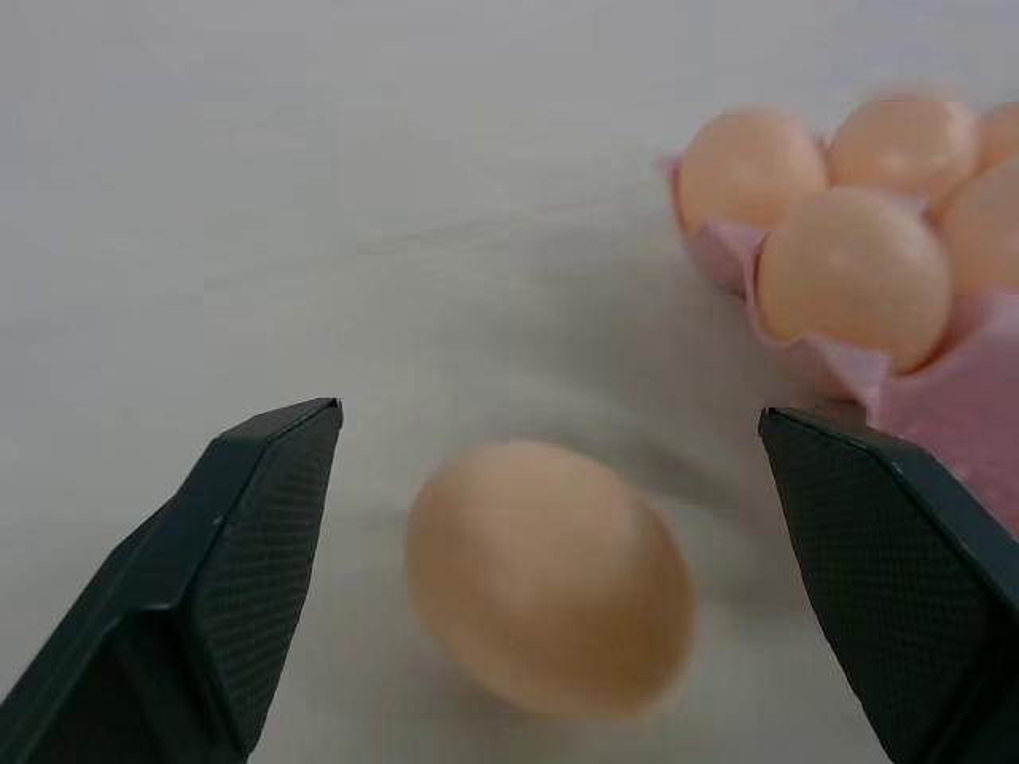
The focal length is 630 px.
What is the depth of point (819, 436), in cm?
8.6
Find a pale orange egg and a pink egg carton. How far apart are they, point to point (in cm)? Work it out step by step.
Pale orange egg: pixel (854, 271), depth ≈ 12.9 cm
Pink egg carton: pixel (952, 406), depth ≈ 11.8 cm
Difference in the image plane ≈ 3.1 cm
Depth difference = 12.9 - 11.8 = 1.1 cm
Distance = √(difference in the image plane² + depth difference²) = √(3.1² + 1.1²) = 3.3 cm
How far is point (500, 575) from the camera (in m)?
0.092
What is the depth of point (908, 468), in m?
0.070
